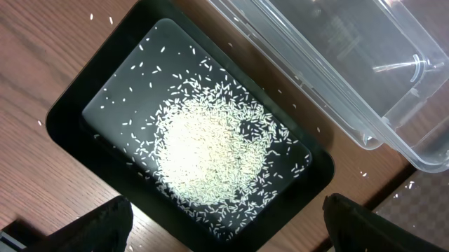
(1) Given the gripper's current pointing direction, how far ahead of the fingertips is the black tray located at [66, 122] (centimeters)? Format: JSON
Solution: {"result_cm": 15.8}
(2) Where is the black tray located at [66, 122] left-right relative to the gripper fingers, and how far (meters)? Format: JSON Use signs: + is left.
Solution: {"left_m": 0.179}
